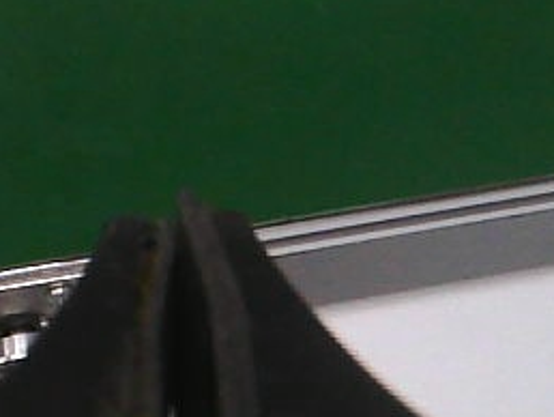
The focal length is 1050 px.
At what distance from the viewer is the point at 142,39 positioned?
0.320 metres

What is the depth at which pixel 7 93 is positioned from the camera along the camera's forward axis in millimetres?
307

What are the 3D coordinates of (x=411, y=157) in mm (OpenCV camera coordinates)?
(39, -15, 313)

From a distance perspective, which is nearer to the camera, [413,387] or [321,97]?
[321,97]

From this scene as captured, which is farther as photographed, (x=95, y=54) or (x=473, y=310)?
(x=473, y=310)

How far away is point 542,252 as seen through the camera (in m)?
0.387

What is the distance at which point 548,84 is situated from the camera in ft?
1.080

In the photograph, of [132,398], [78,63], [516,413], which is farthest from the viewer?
[516,413]

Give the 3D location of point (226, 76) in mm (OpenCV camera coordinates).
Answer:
(-15, -40, 318)

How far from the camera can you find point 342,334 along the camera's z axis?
14.41 inches

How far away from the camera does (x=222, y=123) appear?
0.311 metres

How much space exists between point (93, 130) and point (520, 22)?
13.9 centimetres

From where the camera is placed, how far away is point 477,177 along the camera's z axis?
31.3 cm

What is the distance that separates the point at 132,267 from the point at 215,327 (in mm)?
14

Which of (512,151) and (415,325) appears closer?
(512,151)

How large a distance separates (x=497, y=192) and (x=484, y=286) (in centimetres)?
7.2

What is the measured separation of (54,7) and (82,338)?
0.843ft

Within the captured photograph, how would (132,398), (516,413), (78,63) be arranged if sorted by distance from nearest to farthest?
1. (132,398)
2. (78,63)
3. (516,413)

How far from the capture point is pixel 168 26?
32.3 cm

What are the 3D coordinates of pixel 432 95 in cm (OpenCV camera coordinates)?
(4.7, -3.4, 32.3)

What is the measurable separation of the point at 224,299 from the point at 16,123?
0.754 feet

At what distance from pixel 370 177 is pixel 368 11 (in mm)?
58

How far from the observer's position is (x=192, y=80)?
316 millimetres
